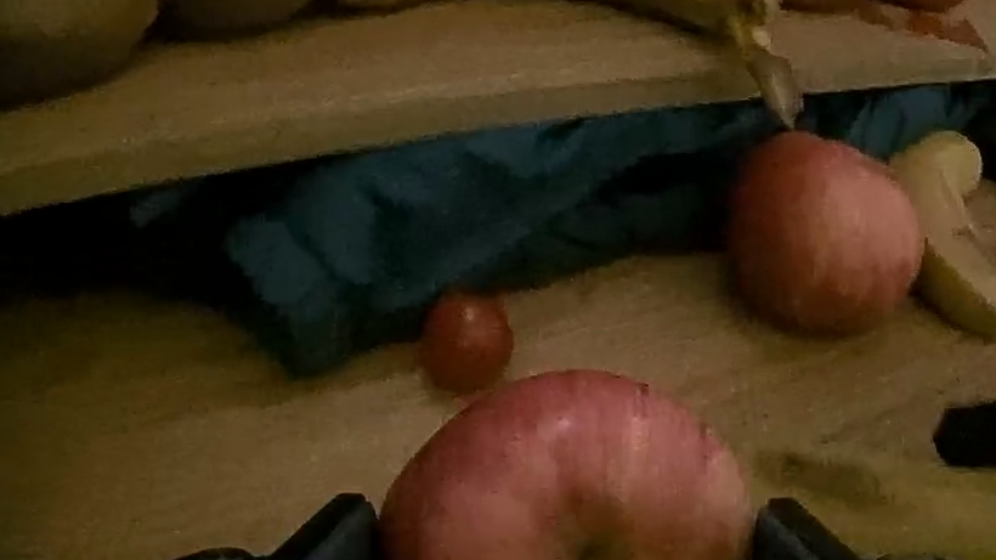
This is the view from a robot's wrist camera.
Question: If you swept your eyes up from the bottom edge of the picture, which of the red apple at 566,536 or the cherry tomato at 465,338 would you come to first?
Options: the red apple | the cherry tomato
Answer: the red apple

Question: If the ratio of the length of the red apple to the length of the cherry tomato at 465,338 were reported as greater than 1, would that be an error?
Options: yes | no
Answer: no

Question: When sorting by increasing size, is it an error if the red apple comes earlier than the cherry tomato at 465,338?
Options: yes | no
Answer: yes

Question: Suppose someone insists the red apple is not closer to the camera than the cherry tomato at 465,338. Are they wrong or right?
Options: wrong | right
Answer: wrong

